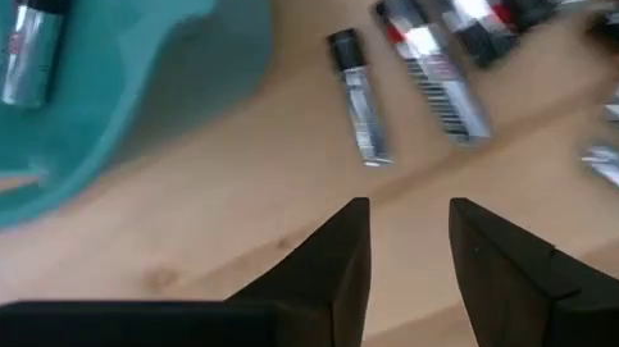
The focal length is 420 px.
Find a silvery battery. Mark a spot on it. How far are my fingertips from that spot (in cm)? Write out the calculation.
Where the fingertips would meet: at (408, 217), depth ≈ 11.0 cm
Silvery battery: at (415, 36), depth ≈ 11.9 cm
Forward = object depth - fingertip depth = 11.9 - 11.0 = 0.9 cm
Right of the fingertips ≈ 0.3 cm
Down from the fingertips ≈ -5.0 cm
Total distance = √(forward² + right² + down²) = √(0.9² + 0.3² + (-5.0)²) = 5.1 cm
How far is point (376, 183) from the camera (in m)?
0.142
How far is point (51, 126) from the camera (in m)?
0.155
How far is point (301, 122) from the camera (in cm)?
14.4
